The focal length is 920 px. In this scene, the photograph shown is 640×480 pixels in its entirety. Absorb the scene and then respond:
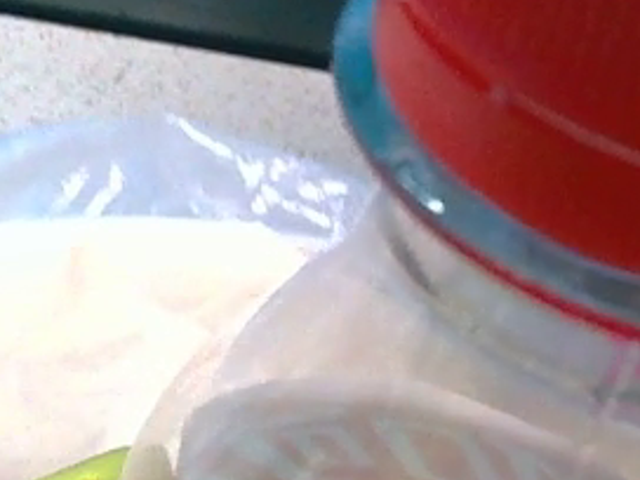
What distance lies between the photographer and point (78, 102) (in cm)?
56.2

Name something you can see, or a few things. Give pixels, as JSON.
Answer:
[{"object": "red-capped bottle", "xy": [636, 177]}]

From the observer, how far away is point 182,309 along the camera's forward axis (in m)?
0.155

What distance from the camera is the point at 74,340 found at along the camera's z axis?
14.7cm

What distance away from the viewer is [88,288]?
0.147m

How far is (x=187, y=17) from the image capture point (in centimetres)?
59.0

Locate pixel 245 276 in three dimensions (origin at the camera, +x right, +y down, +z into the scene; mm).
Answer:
(-12, 6, 157)

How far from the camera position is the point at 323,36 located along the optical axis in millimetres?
593

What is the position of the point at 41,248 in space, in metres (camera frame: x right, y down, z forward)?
(-0.040, 0.001, 0.143)

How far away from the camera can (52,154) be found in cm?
14.8

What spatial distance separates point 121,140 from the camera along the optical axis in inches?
6.00
